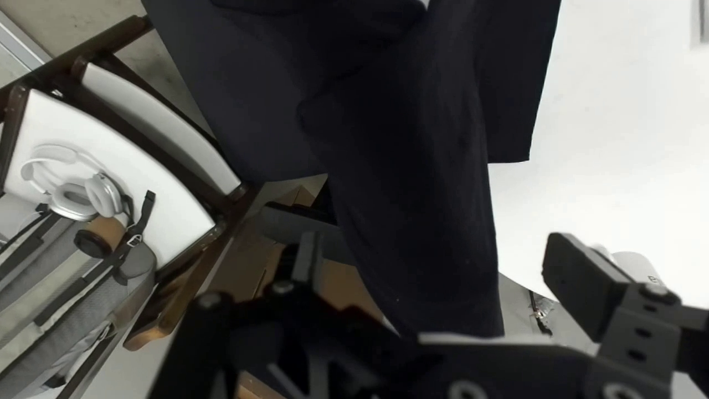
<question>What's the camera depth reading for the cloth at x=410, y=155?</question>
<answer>16.9 centimeters.</answer>
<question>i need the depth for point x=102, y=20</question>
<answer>132.9 centimeters.</answer>
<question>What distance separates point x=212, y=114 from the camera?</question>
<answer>84.2 centimeters.</answer>
